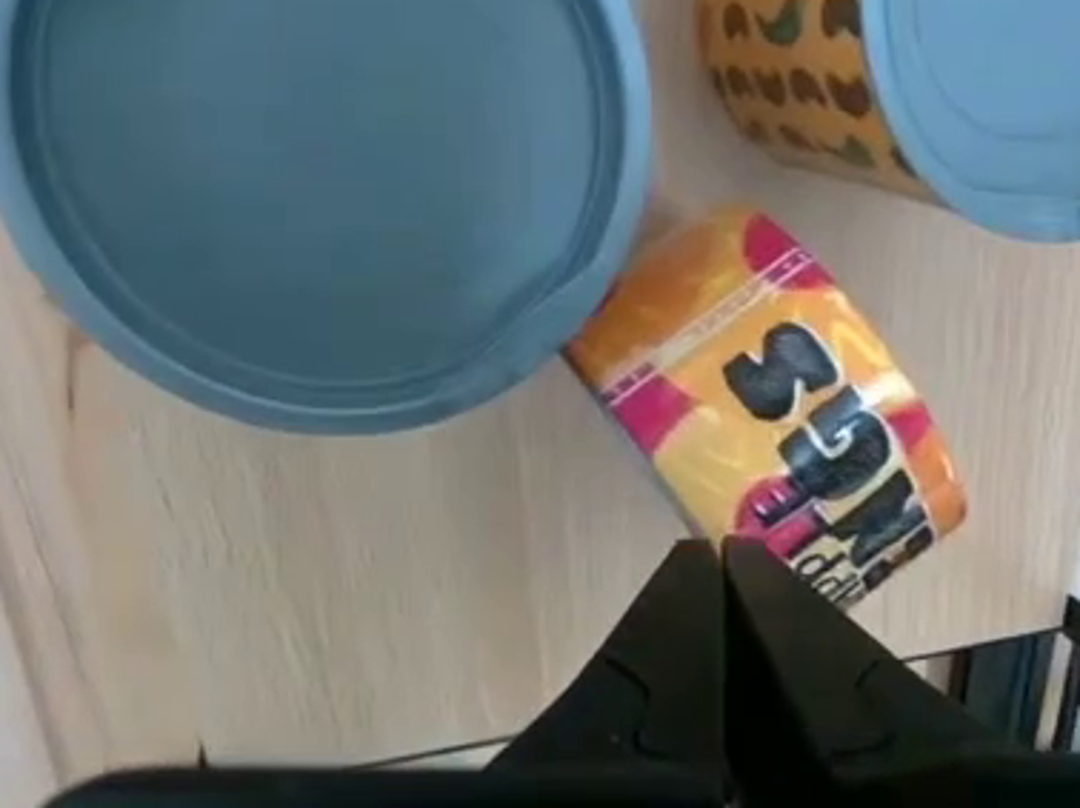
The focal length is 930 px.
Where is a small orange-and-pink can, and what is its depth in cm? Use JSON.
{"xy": [730, 352], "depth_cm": 11.3}
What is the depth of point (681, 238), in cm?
12.2
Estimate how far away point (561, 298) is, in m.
0.10
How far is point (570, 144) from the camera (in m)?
0.10
